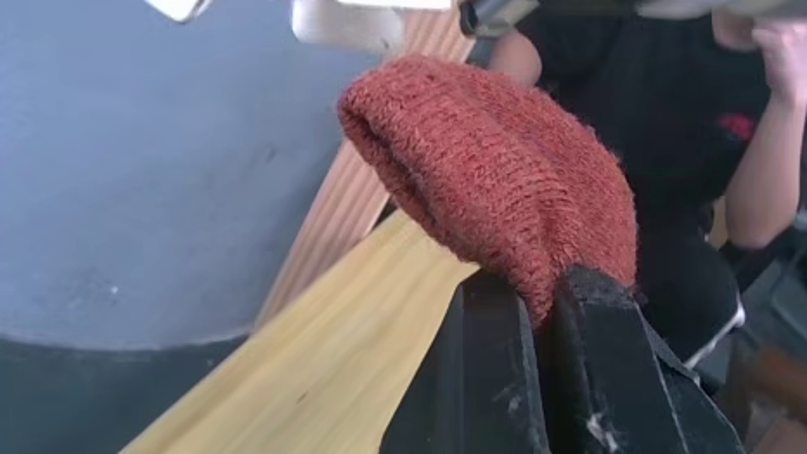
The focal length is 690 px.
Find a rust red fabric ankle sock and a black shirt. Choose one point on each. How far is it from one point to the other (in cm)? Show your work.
Rust red fabric ankle sock: at (478, 155), depth ≈ 8.7 cm
Black shirt: at (674, 101), depth ≈ 91.9 cm
Difference across the image ≈ 31.8 cm
Depth difference = 91.9 - 8.7 = 83.2 cm
Total distance = √(difference across the image² + depth difference²) = √(31.8² + 83.2²) = 89.1 cm
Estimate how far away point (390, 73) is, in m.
0.096
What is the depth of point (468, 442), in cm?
6.0
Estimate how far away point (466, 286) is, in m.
0.080
